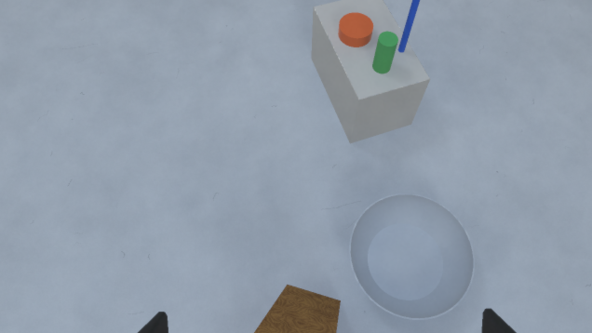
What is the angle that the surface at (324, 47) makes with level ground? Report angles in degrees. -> 90°
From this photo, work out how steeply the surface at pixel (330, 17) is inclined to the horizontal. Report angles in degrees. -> 0°
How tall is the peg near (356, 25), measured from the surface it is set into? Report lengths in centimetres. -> 1.1 centimeters
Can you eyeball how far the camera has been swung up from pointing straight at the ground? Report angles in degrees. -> 25°
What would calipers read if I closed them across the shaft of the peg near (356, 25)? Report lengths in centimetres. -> 2.9 centimeters
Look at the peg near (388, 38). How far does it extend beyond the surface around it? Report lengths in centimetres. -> 3.4 centimeters
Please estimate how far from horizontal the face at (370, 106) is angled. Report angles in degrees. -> 90°
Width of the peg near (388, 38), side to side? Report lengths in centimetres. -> 1.5 centimeters
